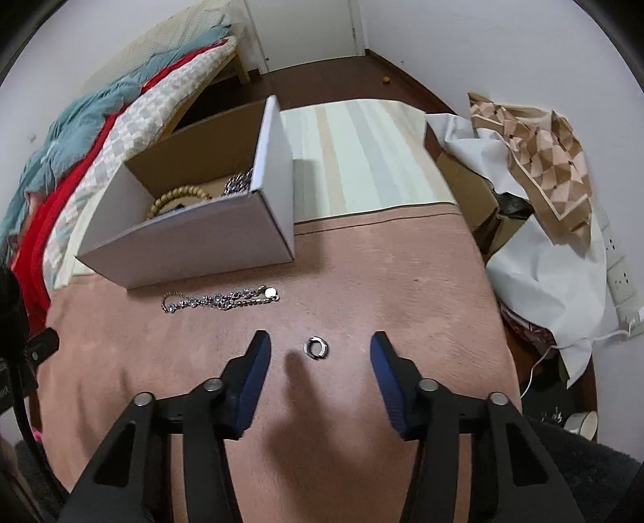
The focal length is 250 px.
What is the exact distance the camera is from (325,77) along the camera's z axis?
1.31 metres

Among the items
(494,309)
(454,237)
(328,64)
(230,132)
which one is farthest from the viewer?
(328,64)

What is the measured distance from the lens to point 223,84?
1.58m

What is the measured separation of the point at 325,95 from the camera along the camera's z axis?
1.15 meters

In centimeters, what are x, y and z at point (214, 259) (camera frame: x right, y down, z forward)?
(-7.1, -0.9, 15.7)

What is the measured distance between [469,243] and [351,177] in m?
0.11

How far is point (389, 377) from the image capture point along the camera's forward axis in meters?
0.09

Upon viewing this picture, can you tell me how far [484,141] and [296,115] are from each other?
0.52 meters

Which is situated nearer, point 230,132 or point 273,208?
point 273,208

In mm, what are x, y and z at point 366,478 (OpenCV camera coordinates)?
(26, 113, 101)

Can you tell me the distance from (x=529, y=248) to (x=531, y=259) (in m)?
0.03

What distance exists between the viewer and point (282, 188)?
15.7 cm

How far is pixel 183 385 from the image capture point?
0.460ft

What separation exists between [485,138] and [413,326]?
0.65 metres

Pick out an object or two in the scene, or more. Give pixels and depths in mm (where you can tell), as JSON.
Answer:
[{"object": "silver chain", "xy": [219, 300]}, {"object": "white cardboard box", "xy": [193, 241], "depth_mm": 136}, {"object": "small silver ring", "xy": [317, 347]}, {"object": "wall socket", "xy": [622, 274]}]

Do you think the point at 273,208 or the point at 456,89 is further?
the point at 456,89

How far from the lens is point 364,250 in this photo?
0.16 m

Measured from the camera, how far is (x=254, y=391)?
8.5cm
